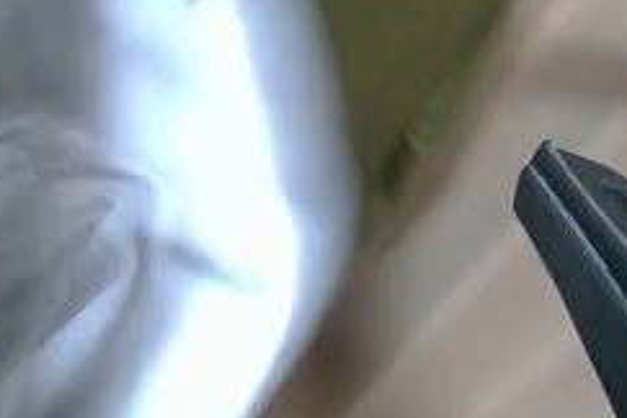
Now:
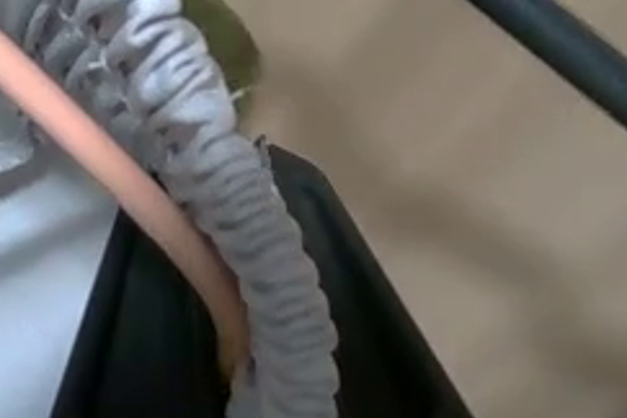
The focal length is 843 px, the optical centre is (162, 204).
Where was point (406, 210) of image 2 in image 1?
out of view
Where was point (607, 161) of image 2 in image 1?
out of view
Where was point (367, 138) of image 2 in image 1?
out of view
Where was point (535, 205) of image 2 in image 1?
out of view
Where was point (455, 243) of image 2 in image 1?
out of view
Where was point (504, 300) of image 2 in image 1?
out of view
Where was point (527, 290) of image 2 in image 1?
out of view
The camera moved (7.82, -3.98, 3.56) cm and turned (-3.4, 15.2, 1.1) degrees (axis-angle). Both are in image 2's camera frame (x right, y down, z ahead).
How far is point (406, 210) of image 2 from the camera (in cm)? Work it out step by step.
In image 1: out of view, so can't triangulate
Estimated depth ≈ 72.6 cm
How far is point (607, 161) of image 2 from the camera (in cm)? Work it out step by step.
In image 1: out of view, so can't triangulate
Estimated depth ≈ 63.4 cm
